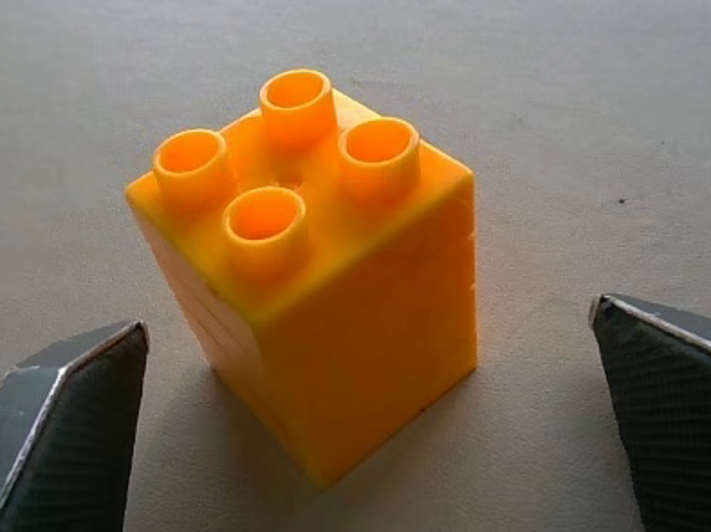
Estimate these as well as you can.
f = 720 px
Distance, pixel (574, 350) to pixel (287, 309) (metres)?
=> 0.055 m
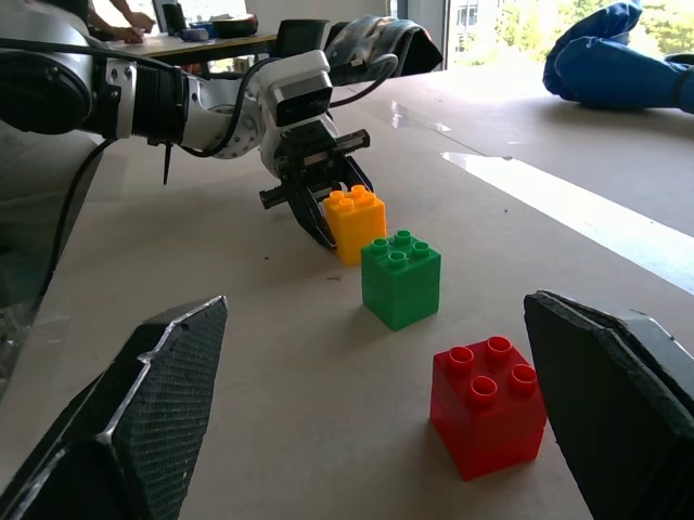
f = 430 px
Distance, pixel (538, 158) to pixel (306, 306) (metres)?
=> 0.300 m
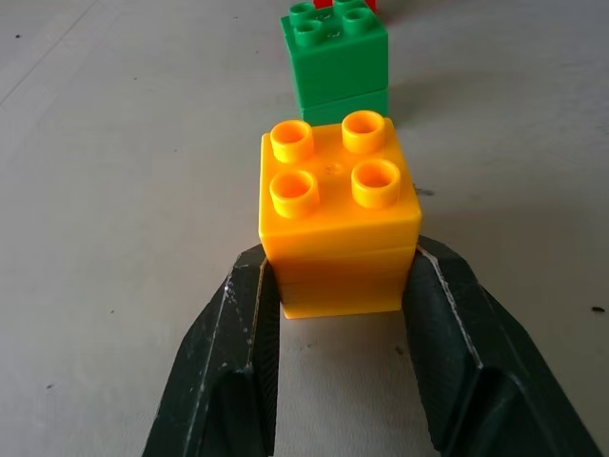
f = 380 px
Distance, pixel (19, 275) to pixel (333, 312) (metres)?
=> 0.116 m
